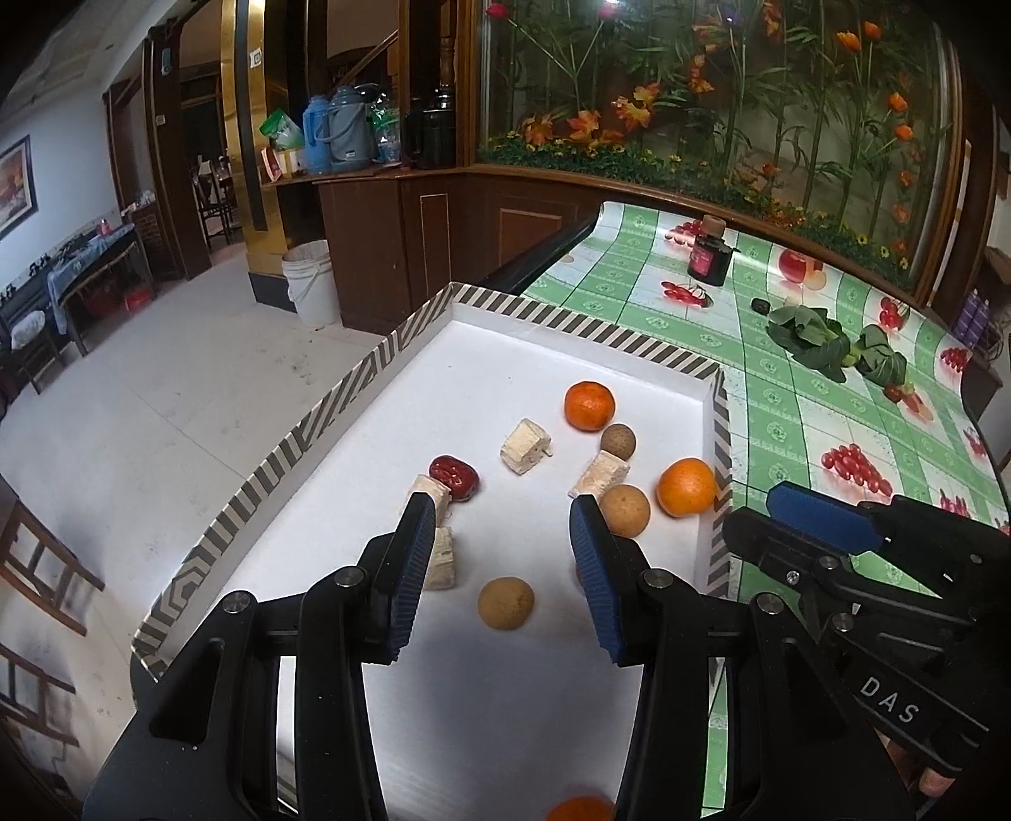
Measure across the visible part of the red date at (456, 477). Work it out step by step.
Real size ≈ 2.7 cm
Edges: (438, 457), (473, 495)
Apparent size = √((473 - 438)² + (495 - 457)²) = 52 px
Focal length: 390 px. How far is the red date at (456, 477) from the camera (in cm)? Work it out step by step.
Depth = focal length · real size / apparent size = 390 · 2.7 / 52 = 20.2 cm
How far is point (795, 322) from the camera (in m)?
0.350
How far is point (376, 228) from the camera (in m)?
1.306
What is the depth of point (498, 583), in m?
0.157
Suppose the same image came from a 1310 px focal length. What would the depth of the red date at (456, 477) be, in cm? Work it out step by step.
Depth = focal length · real size / apparent size = 1310 · 2.7 / 52 = 68.0 cm
